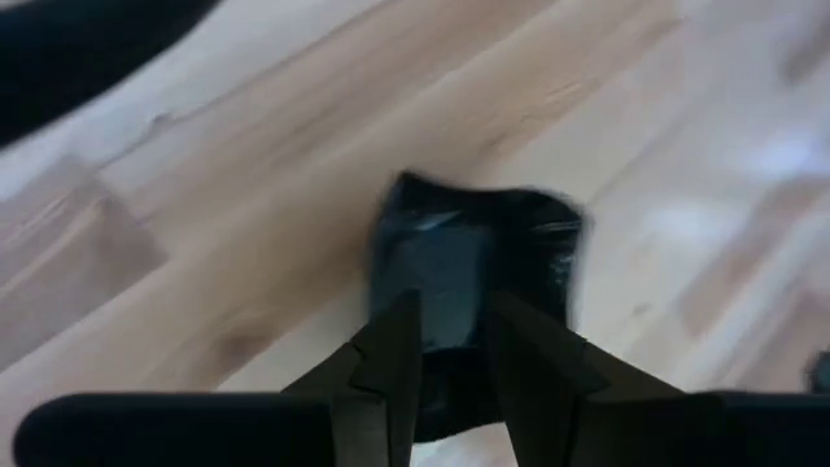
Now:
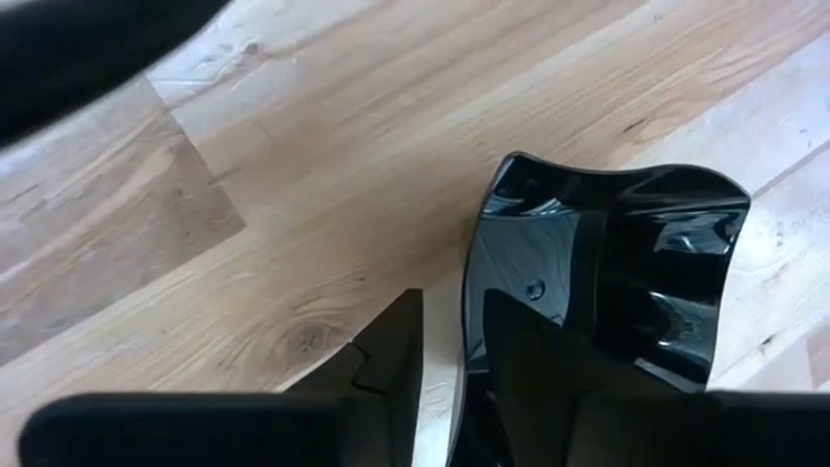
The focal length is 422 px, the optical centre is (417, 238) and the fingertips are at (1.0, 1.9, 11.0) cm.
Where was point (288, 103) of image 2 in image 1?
[196, 155]
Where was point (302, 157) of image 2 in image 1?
[218, 194]
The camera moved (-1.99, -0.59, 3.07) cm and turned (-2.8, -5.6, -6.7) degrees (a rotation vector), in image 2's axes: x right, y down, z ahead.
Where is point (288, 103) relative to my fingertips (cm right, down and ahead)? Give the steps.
Same point in image 1: (196, 155)
Lens distortion: small, but there's too little parallax to triangulate reliably
Depth ~ 10.4 cm
Right of the camera = (x - centre x) * depth / focal length = (288 - 417) * 10.4 / 422 = -3.2 cm
Down from the camera = (y - centre y) * depth / focal length = (103 - 238) * 10.4 / 422 = -3.3 cm
Offset = (right, down, depth) - fingertips = (-3.2, -3.3, 10.4) - (1.0, 1.9, 11.0) = (-4.2, -5.2, -0.6) cm
Is that point where the fingertips would close? no
